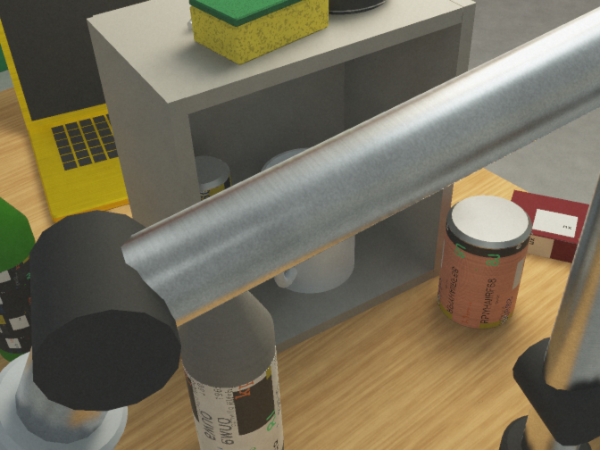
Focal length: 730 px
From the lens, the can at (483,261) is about 0.645 metres away.
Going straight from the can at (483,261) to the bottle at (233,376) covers 0.264 metres.
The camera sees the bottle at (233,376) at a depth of 0.494 metres.
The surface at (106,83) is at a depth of 0.605 metres.
